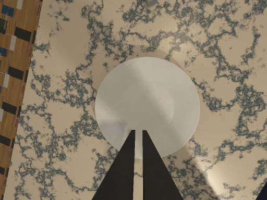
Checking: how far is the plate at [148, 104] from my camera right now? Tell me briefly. Looks like 26.7 cm.
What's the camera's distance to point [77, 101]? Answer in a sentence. It's 28.8 cm away.
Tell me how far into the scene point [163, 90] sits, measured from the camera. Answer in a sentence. It's roughly 25.9 cm from the lens.
